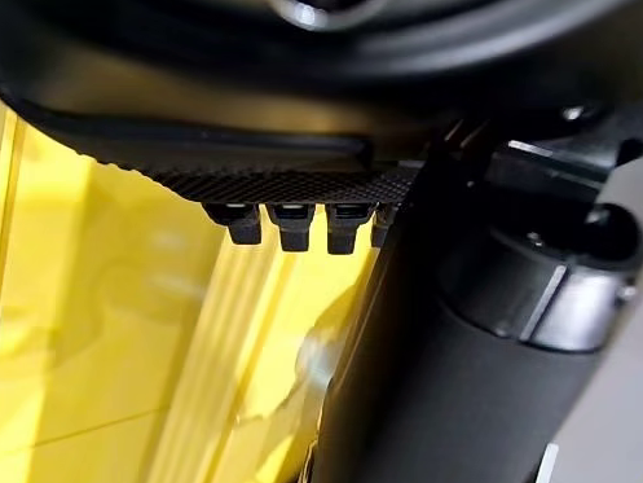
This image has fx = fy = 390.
How far back from the lens is pixel (386, 415)?
(a) 2.5 in
(b) 1.4 in
-> (a)
How far back from the lens is pixel (193, 386)?
(a) 10.4 in
(b) 6.6 in
-> (a)
How far back from the lens is pixel (475, 421)?
(a) 2.3 in
(b) 1.6 in
-> (a)
